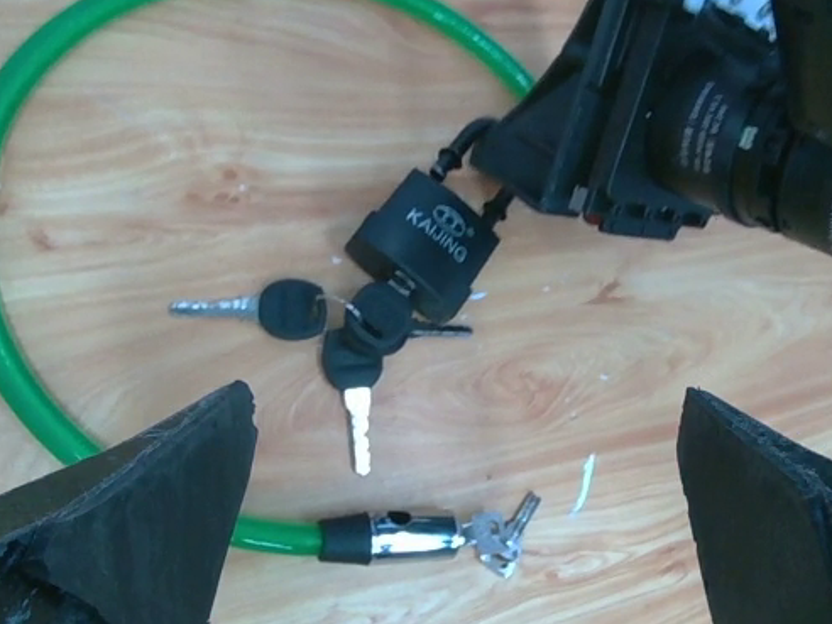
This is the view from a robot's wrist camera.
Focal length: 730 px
The black padlock measures 50 mm across.
In this image, the depth of the black padlock is roughly 309 mm.
